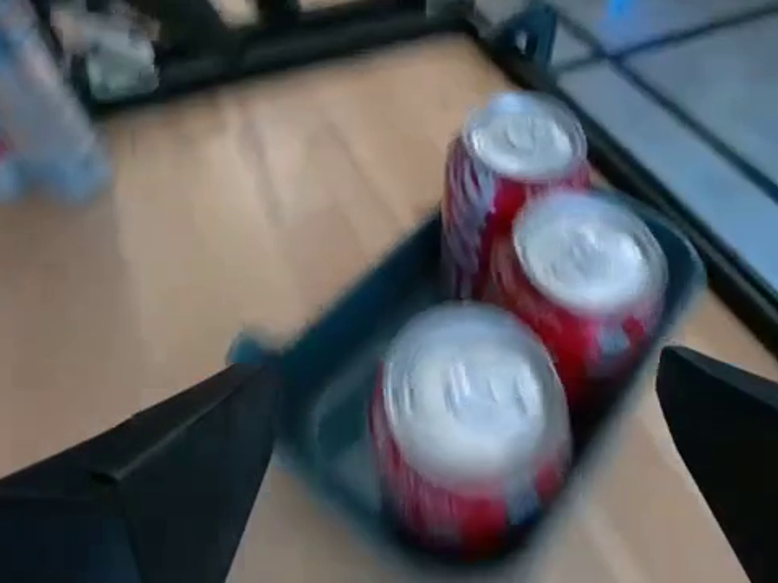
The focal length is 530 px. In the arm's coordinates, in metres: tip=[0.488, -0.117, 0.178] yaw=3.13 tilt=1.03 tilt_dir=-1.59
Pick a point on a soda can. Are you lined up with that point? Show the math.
Soda can: pixel (467, 412)
Where the gripper would land if lowered vertically: (459, 465)
Offset right in the image ≈ 0.003 m
Offset up in the image ≈ 0.016 m
Image right, in the arm's axes = (cos(yaw), sin(yaw)) = (cos(3.13), sin(3.13)) = (-1.000, 0.012)
Image up, in the arm's axes = (-sin(yaw), cos(yaw)) = (-0.012, -1.000)
Move = offset right × image right + offset up × image up = 0.003 × (-1.000, 0.012) + 0.016 × (-0.012, -1.000) = (-0.003, -0.016) m
Goal = tip + move = (0.488, -0.117) + (-0.003, -0.016) = (0.485, -0.133) m
Length of the move = √((-0.003)² + (-0.016)²) = 0.016 m
Lined up (within 0.02 m)? 0.016 < 0.02, so yes
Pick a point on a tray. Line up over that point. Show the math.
Tray: pixel (331, 361)
Where the gripper would land if lowered vertically: (459, 465)
Offset right in the image ≈ -0.059 m
Offset up in the image ≈ 0.095 m
Image right, in the arm's axes = (cos(yaw), sin(yaw)) = (cos(3.13), sin(3.13)) = (-1.000, 0.012)
Image up, in the arm's axes = (-sin(yaw), cos(yaw)) = (-0.012, -1.000)
Move = offset right × image right + offset up × image up = -0.059 × (-1.000, 0.012) + 0.095 × (-0.012, -1.000) = (0.058, -0.096) m
Goal = tip + move = (0.488, -0.117) + (0.058, -0.096) = (0.546, -0.213) m
Length of the move = √(0.058² + (-0.096)²) = 0.112 m
Lined up already (within 0.02 m)? 0.112 ≥ 0.02, so no
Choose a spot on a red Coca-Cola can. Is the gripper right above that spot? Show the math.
Red Coca-Cola can: pixel (517, 153)
Where the gripper would land if lowered vertically: (459, 465)
Offset right in the image ≈ 0.029 m
Offset up in the image ≈ 0.133 m
Image right, in the arm's axes = (cos(yaw), sin(yaw)) = (cos(3.13), sin(3.13)) = (-1.000, 0.012)
Image up, in the arm's axes = (-sin(yaw), cos(yaw)) = (-0.012, -1.000)
Move = offset right × image right + offset up × image up = 0.029 × (-1.000, 0.012) + 0.133 × (-0.012, -1.000) = (-0.031, -0.133) m
Goal = tip + move = (0.488, -0.117) + (-0.031, -0.133) = (0.457, -0.250) m
Length of the move = √((-0.031)² + (-0.133)²) = 0.137 m
Lined up (within 0.02 m)? 0.137 ≥ 0.02, so no
